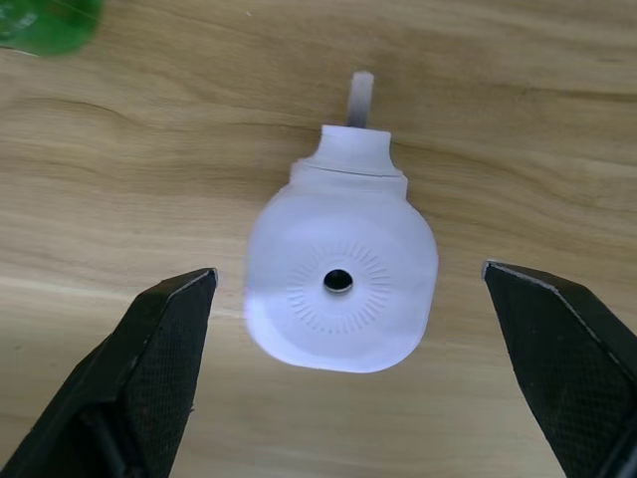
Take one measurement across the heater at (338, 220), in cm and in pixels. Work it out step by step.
Real span ≈ 4.8 cm
Edges: (260, 215), (428, 226)
Span in the image = sqrt((428 - 260)^2 + (226 - 215)^2) = 168 px
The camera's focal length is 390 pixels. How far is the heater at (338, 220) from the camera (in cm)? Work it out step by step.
Depth = focal length * real span / span in the image = 390 * 4.8 / 168 = 11.1 cm
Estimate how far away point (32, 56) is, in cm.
13.8
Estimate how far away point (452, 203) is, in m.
0.151
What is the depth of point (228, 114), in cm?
14.3
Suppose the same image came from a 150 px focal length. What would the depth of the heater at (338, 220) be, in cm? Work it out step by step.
Depth = focal length * real span / span in the image = 150 * 4.8 / 168 = 4.3 cm
